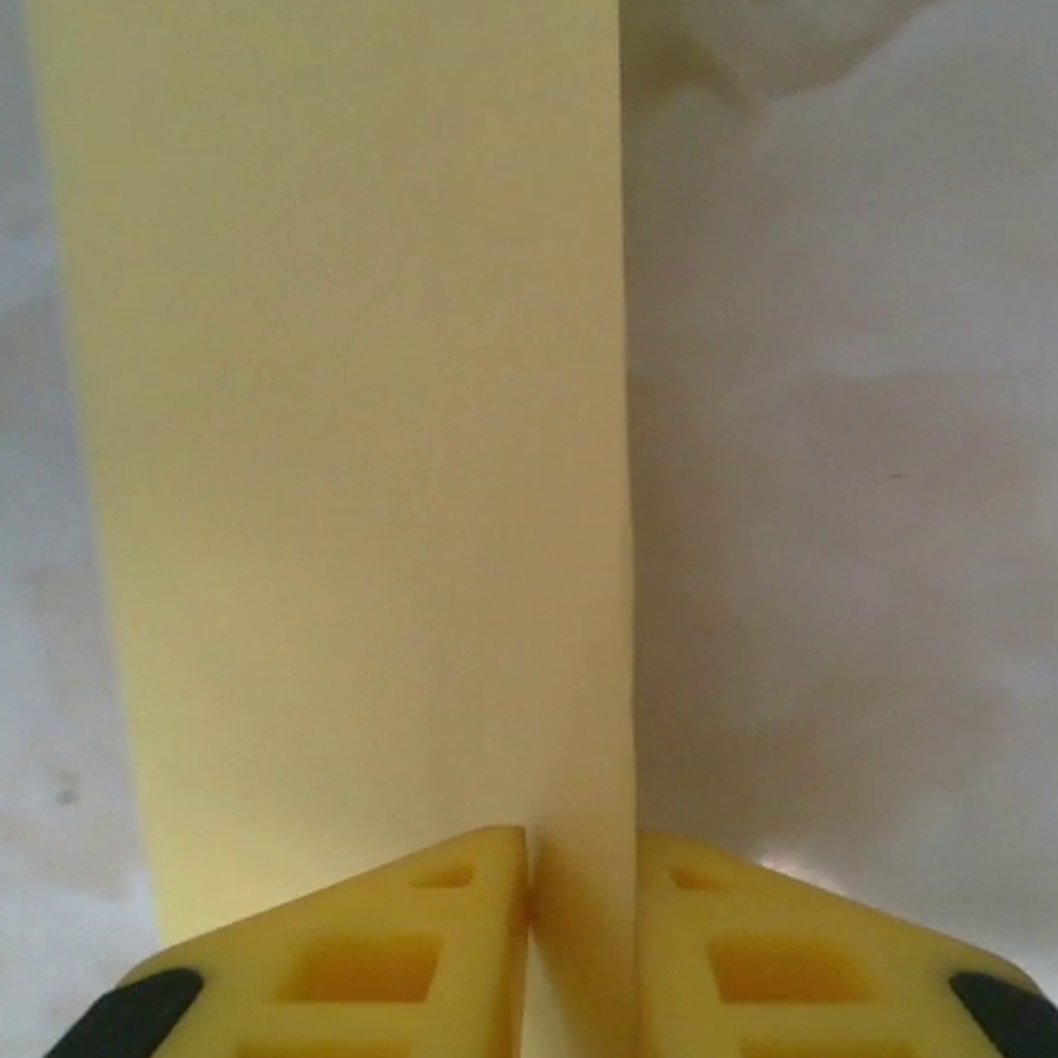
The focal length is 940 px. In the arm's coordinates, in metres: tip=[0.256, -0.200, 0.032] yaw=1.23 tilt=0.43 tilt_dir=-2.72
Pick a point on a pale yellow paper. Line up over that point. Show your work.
Pale yellow paper: at (333, 165)
Where the gripper would land: (572, 876)
Gap right in the picture ≈ -0.037 m
Gap up in the picture ≈ 0.075 m
Picture right, in the arm's axes = (cos(yaw), sin(yaw)) = (cos(1.23), sin(1.23)) = (0.334, 0.942)
Picture up, in the arm's axes = (-sin(yaw), cos(yaw)) = (-0.942, 0.334)
Move = gap right * picture right + gap up * picture up = -0.037 * (0.334, 0.942) + 0.075 * (-0.942, 0.334) = (-0.083, -0.010) m
Goal = tip + move = (0.256, -0.200) + (-0.083, -0.010) = (0.173, -0.210) m
Length of the move = sqrt((-0.083)^2 + (-0.010)^2) = 0.084 m
Lined up already (within 0.02 m)? 0.084 >= 0.02, so no
